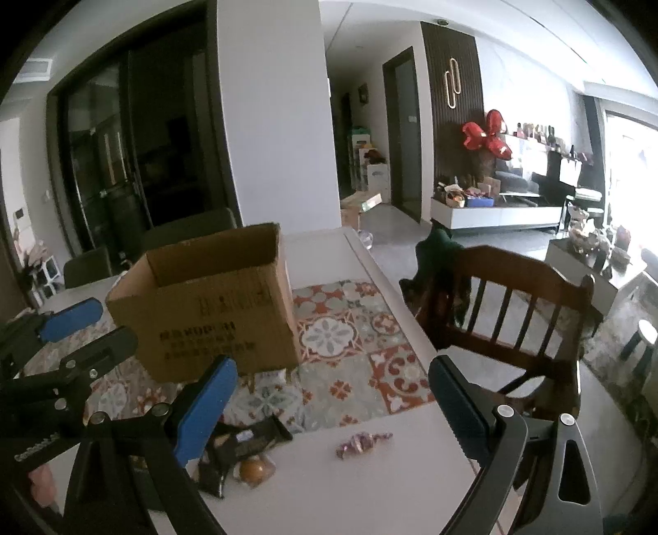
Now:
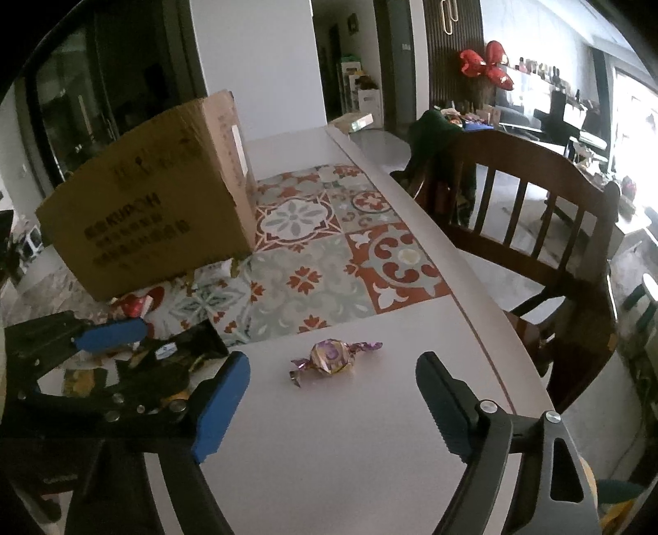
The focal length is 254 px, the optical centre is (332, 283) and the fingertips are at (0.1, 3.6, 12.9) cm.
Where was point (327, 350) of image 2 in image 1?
[360, 438]
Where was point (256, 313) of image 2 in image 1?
[308, 412]
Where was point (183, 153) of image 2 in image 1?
[258, 301]
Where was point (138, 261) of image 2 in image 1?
[204, 360]
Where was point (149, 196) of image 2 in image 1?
[226, 323]
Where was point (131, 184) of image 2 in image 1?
[211, 313]
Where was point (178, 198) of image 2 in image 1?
[250, 328]
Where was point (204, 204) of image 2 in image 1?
[270, 335]
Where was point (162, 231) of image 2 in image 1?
[233, 346]
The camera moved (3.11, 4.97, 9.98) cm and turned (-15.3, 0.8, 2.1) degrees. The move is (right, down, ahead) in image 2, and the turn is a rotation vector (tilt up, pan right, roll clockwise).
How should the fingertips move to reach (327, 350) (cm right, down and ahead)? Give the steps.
Same point in image 1: (360, 438)
Lens distortion: too large to triangulate
Depth ≈ 14.2 cm
Right of the camera = (x - centre x) * depth / focal length = (327 - 332) * 14.2 / 254 = -0.3 cm
Down from the camera = (y - centre y) * depth / focal length = (350 - 283) * 14.2 / 254 = 3.7 cm
Offset = (right, down, depth) - fingertips = (-0.3, 3.7, 14.2) - (0.1, 3.6, 12.9) = (-0.4, 0.1, 1.3) cm
If I closed now, would that point be between the fingertips? maybe
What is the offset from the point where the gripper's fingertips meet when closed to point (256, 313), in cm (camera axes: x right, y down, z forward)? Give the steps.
Same point in image 1: (308, 412)
Lens distortion: small
Without the rotation = (308, 412) rotated by (15.3, -0.8, -2.1) degrees = (310, 336)
Parallax in x = 310 - 256 = 54 px
Pixels from centre = 310 - 332 = -22 px
Depth = (focal length * move right - pixels from centre * move ahead) / parallax = (254 * 3.11 - (-22) * 9.98) / 54 = (789.94 - (-219.56)) / 54 = 1009.5 / 54 = 18.7 cm
Right of the camera ≈ -5.8 cm
Down from the camera ≈ 2.3 cm
Offset = (right, down, depth) - fingertips = (-5.8, 2.3, 18.7) - (0.1, 3.6, 12.9) = (-5.9, -1.3, 5.8) cm
If I closed now, would that point be between the fingertips? no
